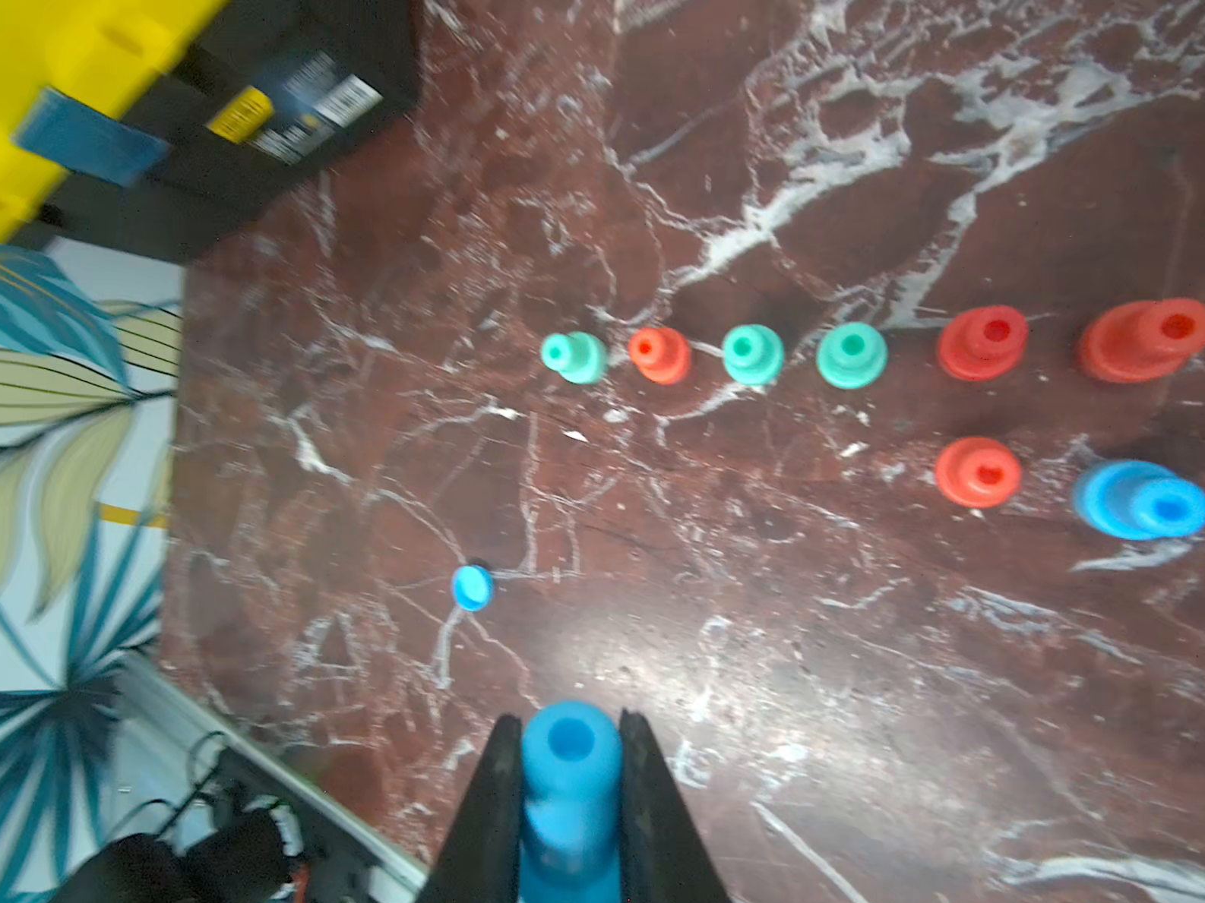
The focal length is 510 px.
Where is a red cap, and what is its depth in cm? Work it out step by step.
Position in the image: (1143, 336)
Opposite edges: (1144, 302), (1150, 379)
Apparent size = sqrt((1150 - 1144)^2 + (379 - 302)^2) = 77 px
True size ≈ 2.7 cm
Distance from the camera = focal length * true size / apparent size = 510 * 2.7 / 77 = 17.9 cm
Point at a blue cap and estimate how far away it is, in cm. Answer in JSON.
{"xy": [469, 580], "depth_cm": 33.5}
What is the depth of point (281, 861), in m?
0.39
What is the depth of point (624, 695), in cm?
28.9
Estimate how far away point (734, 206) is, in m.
0.26
